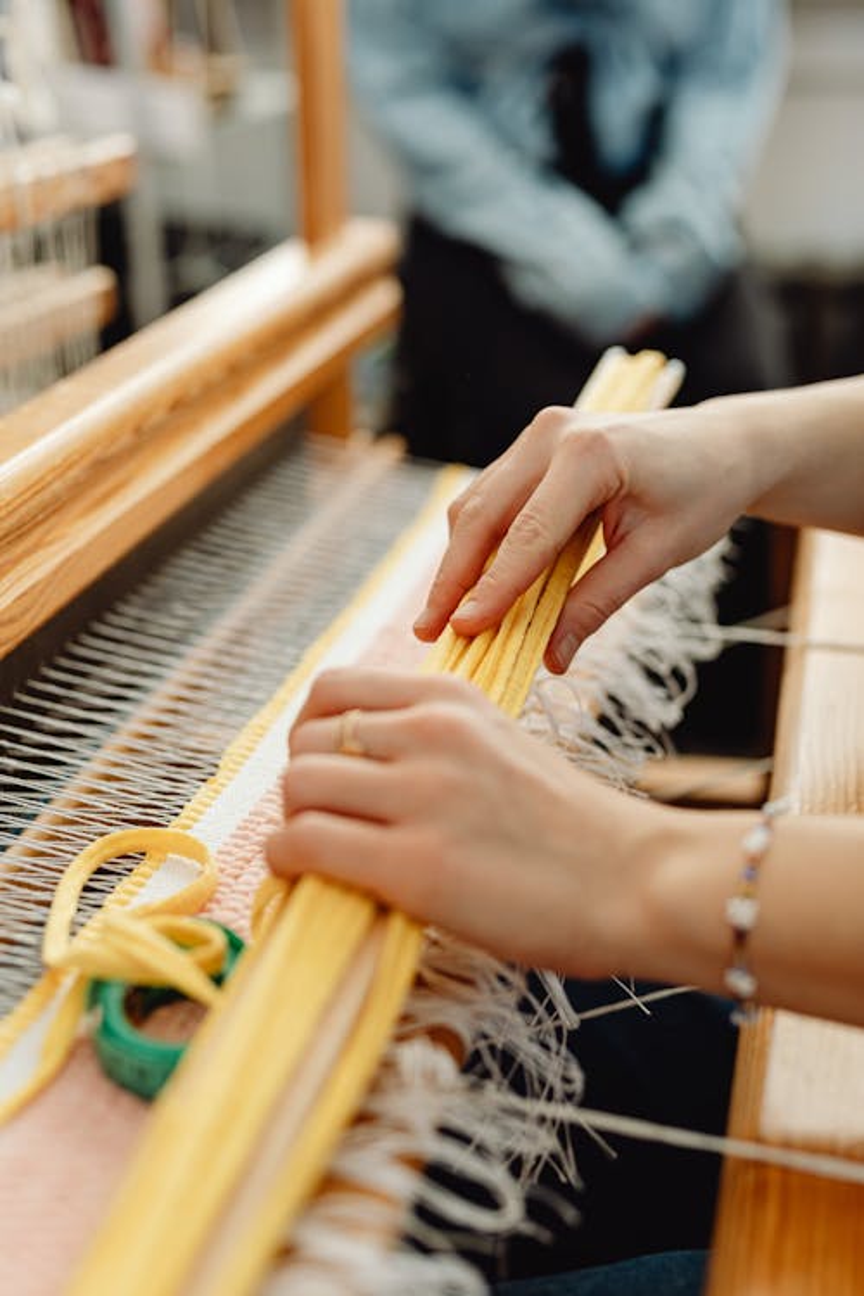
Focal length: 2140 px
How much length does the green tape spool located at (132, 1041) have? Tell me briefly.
2.1 inches.
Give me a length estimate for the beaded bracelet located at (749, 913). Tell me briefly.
About 2.4 inches.
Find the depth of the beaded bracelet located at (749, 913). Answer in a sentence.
It's 23.0 inches away.
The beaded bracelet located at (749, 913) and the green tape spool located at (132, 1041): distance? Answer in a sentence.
It's about 6.8 inches.
